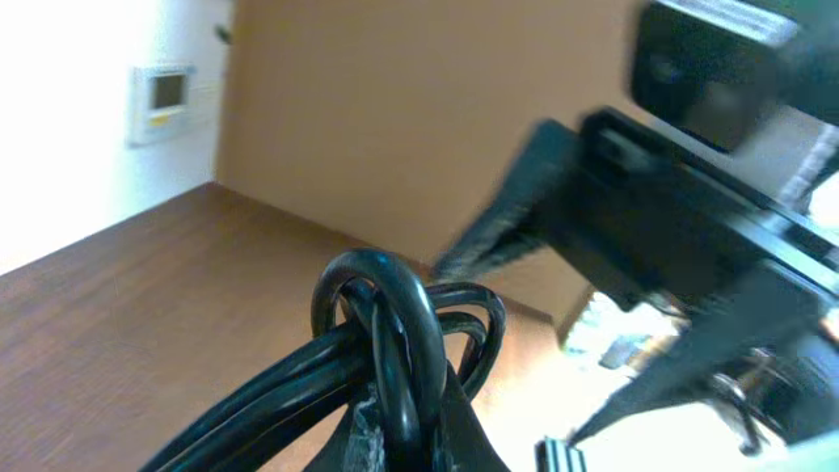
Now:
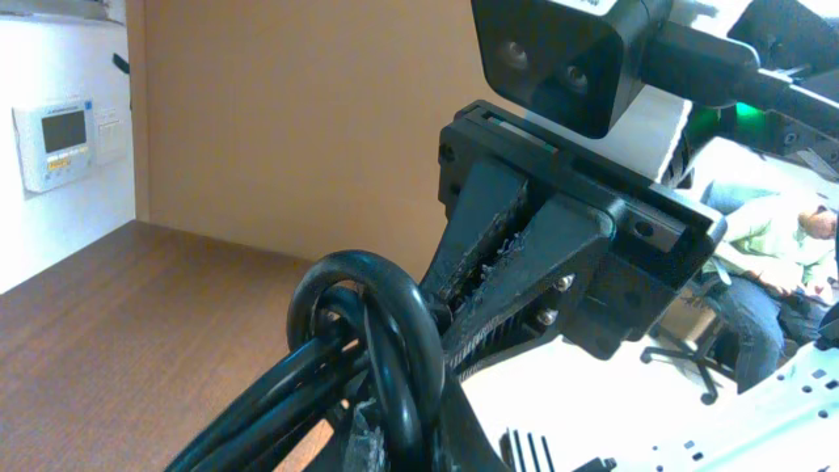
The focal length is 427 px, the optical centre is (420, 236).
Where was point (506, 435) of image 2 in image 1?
[543, 443]
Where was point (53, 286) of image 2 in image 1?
[138, 231]
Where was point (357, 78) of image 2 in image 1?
[439, 71]
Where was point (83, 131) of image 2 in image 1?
[183, 93]
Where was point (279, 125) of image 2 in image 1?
[358, 108]
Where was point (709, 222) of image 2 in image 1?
moved
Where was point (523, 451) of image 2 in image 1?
[559, 460]
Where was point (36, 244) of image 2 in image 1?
[129, 191]
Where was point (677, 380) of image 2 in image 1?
[715, 425]
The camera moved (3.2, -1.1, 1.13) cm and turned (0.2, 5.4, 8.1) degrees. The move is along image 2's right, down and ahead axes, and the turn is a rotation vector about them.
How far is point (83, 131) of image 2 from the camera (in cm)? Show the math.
Same point in image 1: (183, 93)
Lens distortion: small
Without the rotation = (183, 93) rotated by (-0.2, -5.4, -8.1) degrees = (108, 126)
Disparity in x = 108 − 83 = 25 px
Pixels from centre = 108 − 420 = -312 px
Depth = (focal length × move right − pixels from centre × move ahead) ÷ disparity = (427 × 3.2 − (-312) × 1.13) ÷ 25 = (1366.4 − (-352.56)) ÷ 25 = 1718.96 ÷ 25 = 68.8 cm
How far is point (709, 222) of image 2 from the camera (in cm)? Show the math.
Same point in image 1: it moved, so can't triangulate
Depth ≈ 12.8 cm
